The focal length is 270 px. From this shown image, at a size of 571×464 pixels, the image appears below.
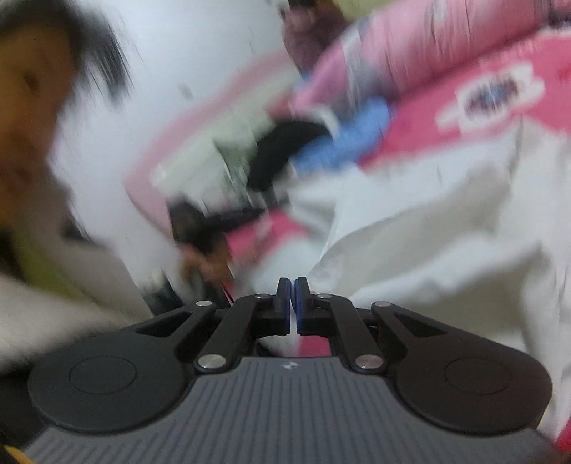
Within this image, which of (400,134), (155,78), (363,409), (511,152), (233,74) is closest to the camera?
(363,409)

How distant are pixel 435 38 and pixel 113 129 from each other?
1.535m

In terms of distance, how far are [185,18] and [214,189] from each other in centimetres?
130.0

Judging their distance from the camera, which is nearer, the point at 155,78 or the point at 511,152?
the point at 511,152

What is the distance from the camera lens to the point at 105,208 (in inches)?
46.29

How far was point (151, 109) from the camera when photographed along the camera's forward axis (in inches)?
50.42

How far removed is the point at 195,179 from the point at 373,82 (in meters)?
1.007

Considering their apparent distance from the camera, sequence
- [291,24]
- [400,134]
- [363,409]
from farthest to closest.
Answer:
[291,24], [400,134], [363,409]

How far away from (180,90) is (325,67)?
1.042 metres

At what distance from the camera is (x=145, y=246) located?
1270mm

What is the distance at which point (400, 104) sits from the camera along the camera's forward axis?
64.1 centimetres

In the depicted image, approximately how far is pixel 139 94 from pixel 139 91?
21 mm

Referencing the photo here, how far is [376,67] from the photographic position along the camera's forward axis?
617 millimetres

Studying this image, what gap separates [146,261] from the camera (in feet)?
4.170

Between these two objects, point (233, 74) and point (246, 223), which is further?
point (233, 74)

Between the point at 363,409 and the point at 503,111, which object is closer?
the point at 363,409

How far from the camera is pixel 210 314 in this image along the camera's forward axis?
3.16 inches

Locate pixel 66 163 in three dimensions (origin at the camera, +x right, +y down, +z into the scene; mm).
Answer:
(-1259, -330, 1061)

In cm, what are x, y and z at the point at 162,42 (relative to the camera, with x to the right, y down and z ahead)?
(-83.9, -117.1, 128.7)

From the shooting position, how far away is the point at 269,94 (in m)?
1.542

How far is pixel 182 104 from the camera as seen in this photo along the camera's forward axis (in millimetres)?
1363

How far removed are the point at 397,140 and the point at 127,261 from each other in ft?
4.500

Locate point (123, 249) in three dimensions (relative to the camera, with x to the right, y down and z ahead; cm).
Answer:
(-90.1, 14.3, 122.1)
